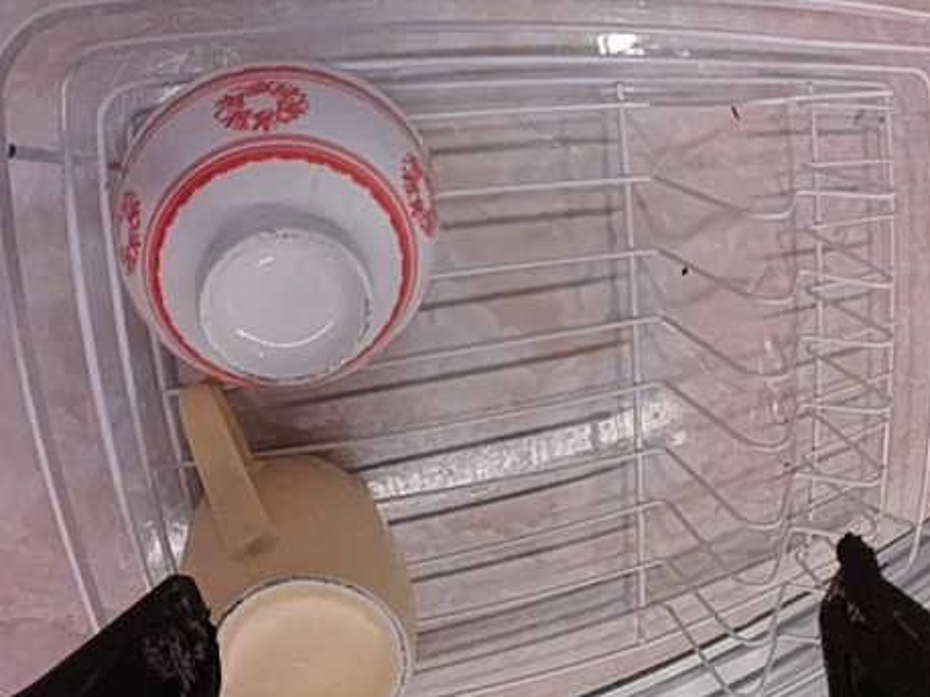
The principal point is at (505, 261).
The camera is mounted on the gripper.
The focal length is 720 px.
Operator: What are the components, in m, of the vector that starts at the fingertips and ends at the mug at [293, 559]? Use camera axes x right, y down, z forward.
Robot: -0.057, 0.028, 0.078
